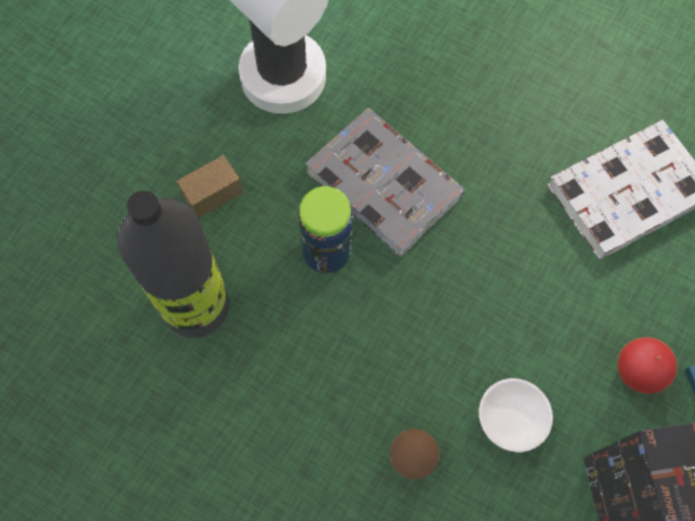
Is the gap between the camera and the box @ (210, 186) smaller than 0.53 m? no
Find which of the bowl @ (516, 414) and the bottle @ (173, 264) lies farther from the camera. the bowl
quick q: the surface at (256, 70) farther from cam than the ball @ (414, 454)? yes
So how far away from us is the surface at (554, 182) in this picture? about 1.110 m
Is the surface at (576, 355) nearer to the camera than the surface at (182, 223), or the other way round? the surface at (182, 223)
